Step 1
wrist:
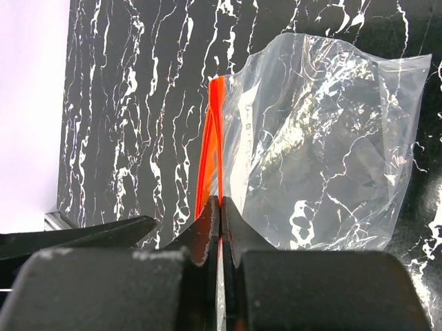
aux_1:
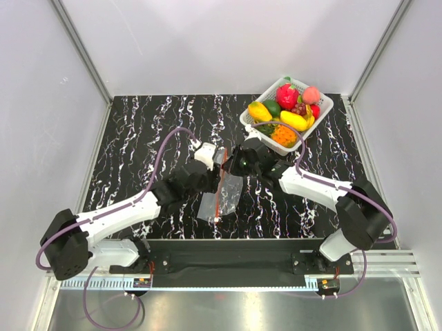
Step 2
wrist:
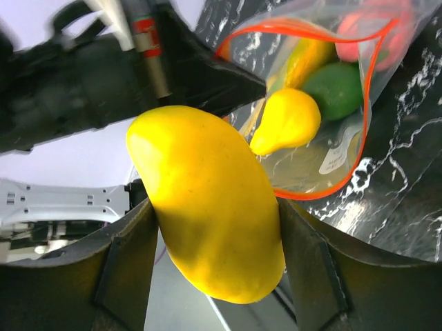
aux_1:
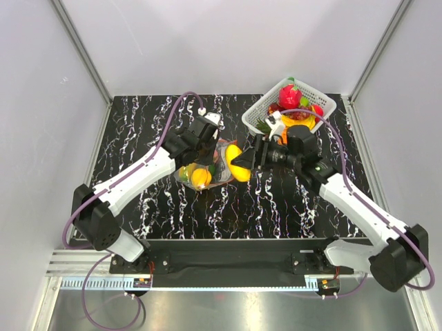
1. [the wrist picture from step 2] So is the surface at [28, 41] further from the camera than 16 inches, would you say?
yes
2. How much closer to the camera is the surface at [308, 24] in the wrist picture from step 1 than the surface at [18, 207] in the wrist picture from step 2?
5.6 inches
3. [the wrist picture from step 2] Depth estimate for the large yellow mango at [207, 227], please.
4.6 inches
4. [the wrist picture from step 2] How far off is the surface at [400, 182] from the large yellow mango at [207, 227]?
10.9 inches
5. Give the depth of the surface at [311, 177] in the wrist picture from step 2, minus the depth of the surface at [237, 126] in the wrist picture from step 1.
3.7 inches
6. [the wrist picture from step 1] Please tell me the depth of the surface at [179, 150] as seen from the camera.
13.8 inches
